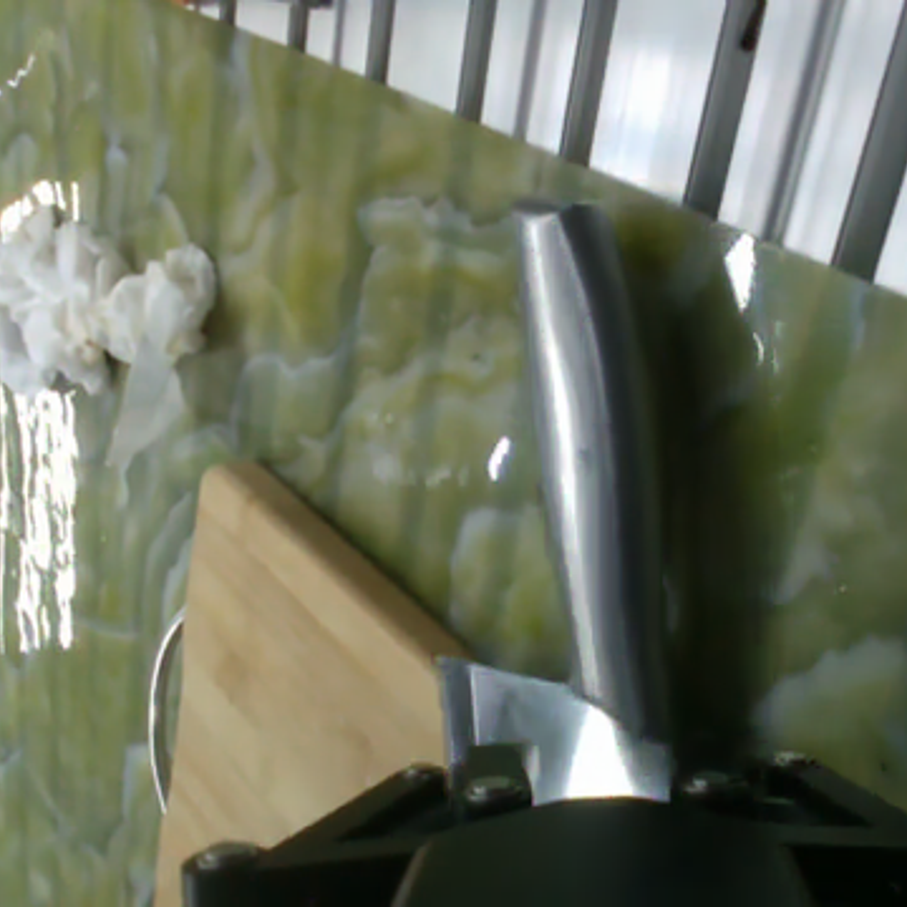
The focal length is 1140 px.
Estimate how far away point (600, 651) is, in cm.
21.9
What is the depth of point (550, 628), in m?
0.30
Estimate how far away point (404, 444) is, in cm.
32.8
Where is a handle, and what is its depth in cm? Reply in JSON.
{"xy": [593, 404], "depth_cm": 21.2}
